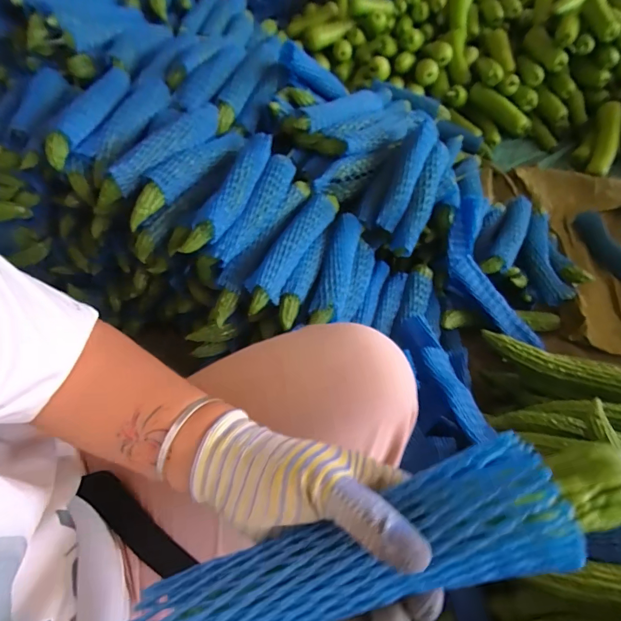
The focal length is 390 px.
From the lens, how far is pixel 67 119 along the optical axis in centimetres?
61.9

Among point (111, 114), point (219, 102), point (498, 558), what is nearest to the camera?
point (498, 558)

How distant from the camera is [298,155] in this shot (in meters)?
0.787

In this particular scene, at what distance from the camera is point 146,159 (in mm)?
623

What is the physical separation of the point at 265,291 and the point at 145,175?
0.257 metres

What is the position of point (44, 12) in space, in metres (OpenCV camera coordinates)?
(-0.509, -0.570, 0.749)

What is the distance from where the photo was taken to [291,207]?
71.0cm

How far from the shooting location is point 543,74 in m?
1.210

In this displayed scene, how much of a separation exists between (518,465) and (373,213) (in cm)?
64.9

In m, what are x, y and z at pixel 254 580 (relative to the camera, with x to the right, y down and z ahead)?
(-0.031, 0.148, 0.215)

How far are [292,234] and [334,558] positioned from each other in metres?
0.516

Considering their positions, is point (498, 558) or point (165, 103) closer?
point (498, 558)

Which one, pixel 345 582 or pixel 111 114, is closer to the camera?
pixel 345 582

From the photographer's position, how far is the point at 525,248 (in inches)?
33.29

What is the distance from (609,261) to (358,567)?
1046 mm

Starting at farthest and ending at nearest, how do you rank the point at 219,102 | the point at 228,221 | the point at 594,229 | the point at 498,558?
the point at 594,229, the point at 219,102, the point at 228,221, the point at 498,558

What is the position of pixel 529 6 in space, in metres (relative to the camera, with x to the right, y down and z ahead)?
(0.745, -1.033, 1.334)

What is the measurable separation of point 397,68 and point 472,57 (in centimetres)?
25.7

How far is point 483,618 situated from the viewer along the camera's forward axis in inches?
20.00

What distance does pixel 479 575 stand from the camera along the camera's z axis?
0.653ft

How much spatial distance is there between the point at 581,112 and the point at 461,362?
1043 millimetres

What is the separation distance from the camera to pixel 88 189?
64.9 centimetres

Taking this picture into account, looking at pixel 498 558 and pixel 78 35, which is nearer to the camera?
pixel 498 558
